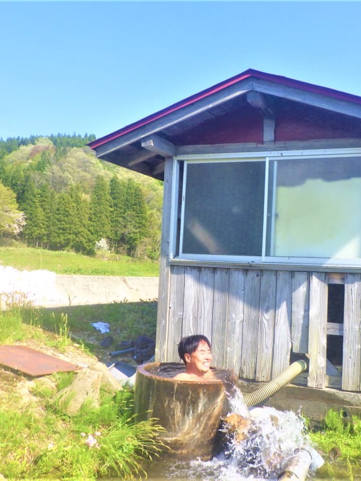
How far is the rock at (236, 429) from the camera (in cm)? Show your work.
Opposite edges: (236, 413), (236, 442)
Actual size: about 24.3 cm
Size in the image = 442 - 413 = 29 px
Focal length: about 460 px
Depth = focal length * actual size / size in the image = 460 * 24.3 / 29 = 385.4 cm
